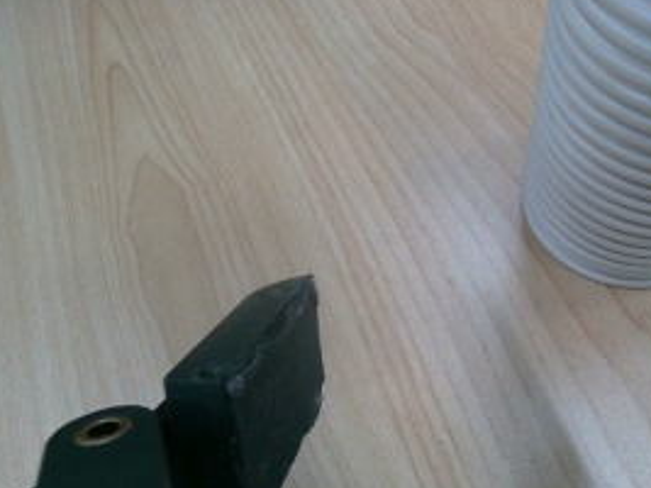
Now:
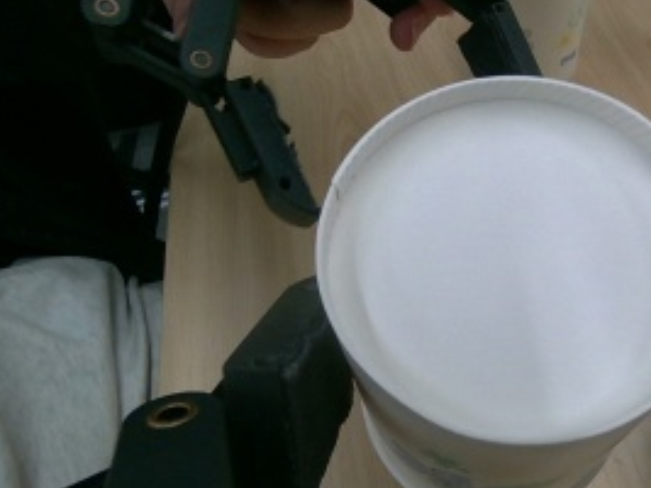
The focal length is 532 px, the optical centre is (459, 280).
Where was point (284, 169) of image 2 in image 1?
moved
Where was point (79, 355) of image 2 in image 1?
out of view
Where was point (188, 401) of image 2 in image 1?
on the gripper
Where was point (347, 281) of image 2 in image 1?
moved
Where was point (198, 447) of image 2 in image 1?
on the gripper
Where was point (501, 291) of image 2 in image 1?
out of view
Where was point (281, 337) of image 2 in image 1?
on the gripper
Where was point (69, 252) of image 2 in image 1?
out of view
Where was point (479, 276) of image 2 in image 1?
out of view
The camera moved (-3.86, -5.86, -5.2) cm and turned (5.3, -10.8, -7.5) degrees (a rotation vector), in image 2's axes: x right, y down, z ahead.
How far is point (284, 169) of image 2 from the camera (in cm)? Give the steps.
In image 1: it moved, so can't triangulate
Depth by eye ≈ 13.9 cm
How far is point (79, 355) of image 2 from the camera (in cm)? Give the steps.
In image 1: out of view, so can't triangulate
Depth by eye ≈ 26.7 cm
